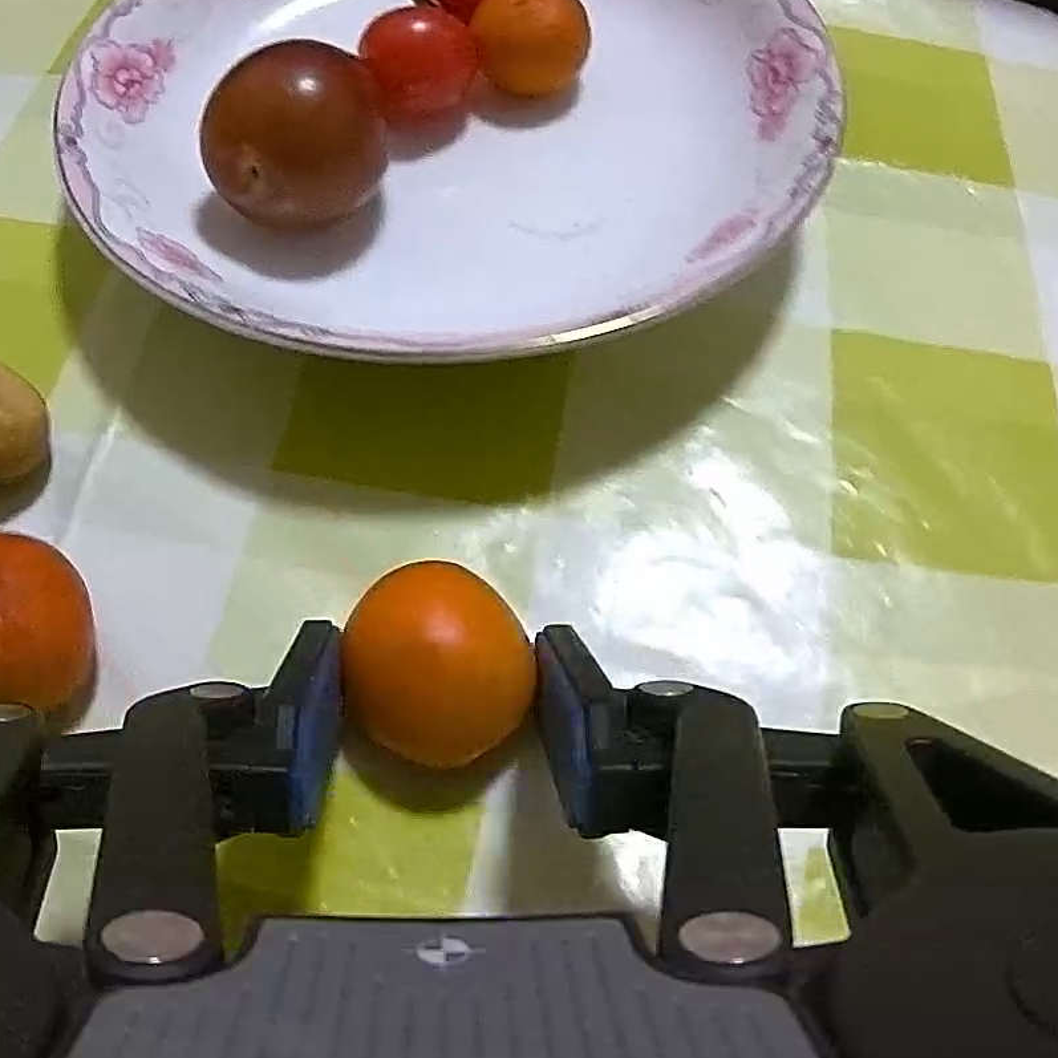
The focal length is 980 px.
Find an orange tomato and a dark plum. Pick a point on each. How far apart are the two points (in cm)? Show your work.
Orange tomato: pixel (436, 680), depth ≈ 13.6 cm
Dark plum: pixel (294, 130), depth ≈ 19.4 cm
Offset across the image ≈ 10.0 cm
Depth offset = 19.4 − 13.6 = 5.8 cm
Straight-line distance = √(offset across the image² + depth offset²) = √(10.0² + 5.8²) = 11.6 cm
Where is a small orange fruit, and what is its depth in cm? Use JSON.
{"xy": [531, 35], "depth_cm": 22.5}
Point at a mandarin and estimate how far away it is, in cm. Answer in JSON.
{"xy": [1, 617], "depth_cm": 15.2}
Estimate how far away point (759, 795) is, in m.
0.078
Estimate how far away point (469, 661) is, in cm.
13.7
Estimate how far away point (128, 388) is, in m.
0.208
